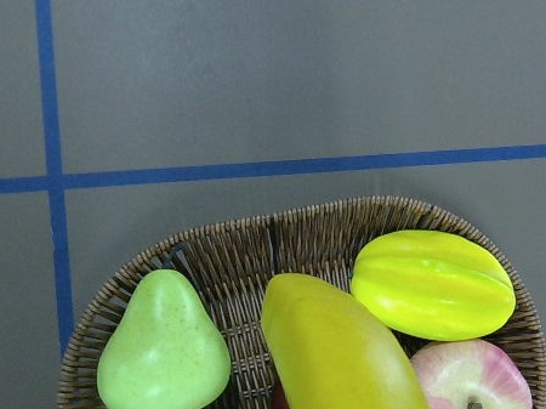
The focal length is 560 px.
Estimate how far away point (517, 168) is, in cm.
42.4
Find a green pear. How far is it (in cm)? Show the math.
Location: (164, 365)
Opposite edges: (97, 385), (210, 320)
Apparent size = √((210 − 97)² + (385 − 320)²) = 130 px
True size ≈ 7.4 cm
Distance = focal length × true size / apparent size = 560 × 7.4 / 130 = 31.9 cm
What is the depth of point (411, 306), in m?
0.335
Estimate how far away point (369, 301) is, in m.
0.339
